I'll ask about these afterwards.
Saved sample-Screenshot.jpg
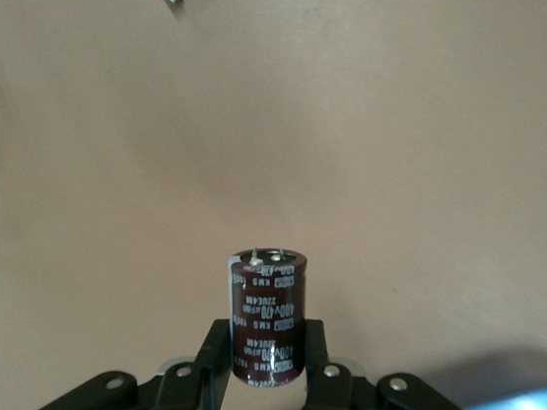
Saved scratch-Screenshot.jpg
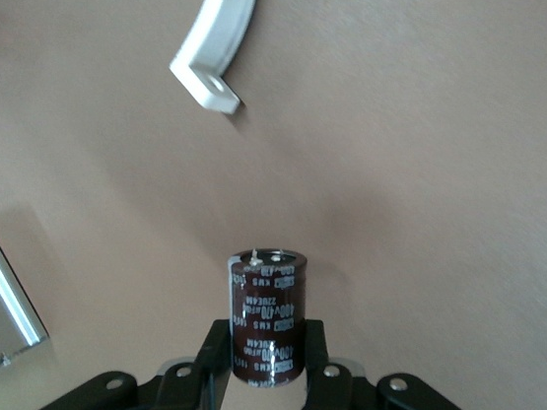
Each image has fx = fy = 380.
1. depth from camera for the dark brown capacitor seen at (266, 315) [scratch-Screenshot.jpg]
13.5 centimetres
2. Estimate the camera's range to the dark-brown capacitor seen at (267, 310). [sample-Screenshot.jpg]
13.4 centimetres
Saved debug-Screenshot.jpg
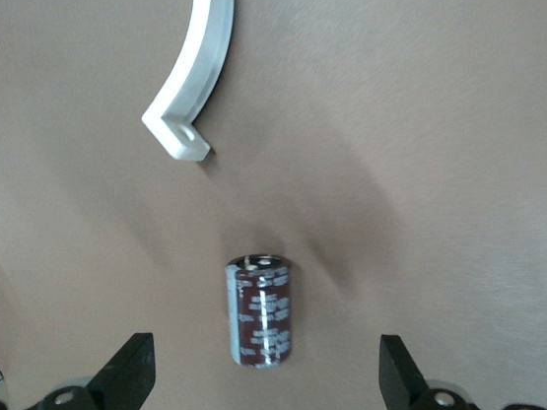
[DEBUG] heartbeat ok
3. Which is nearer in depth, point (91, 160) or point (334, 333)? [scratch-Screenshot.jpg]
point (334, 333)
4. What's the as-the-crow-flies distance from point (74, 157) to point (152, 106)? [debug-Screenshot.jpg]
7.3 centimetres
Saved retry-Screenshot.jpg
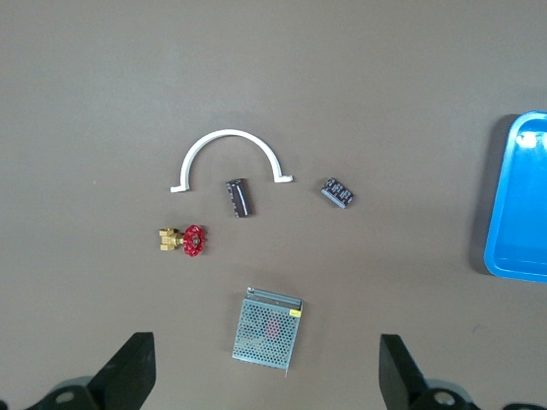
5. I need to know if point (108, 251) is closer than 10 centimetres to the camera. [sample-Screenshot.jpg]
no
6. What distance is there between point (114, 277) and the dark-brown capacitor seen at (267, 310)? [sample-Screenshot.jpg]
21.6 centimetres
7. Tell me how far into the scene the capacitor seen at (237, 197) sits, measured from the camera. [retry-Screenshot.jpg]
62.5 centimetres
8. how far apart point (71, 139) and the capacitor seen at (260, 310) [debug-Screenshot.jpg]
13.8 centimetres
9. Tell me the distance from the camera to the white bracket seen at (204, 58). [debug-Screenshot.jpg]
16.5 centimetres
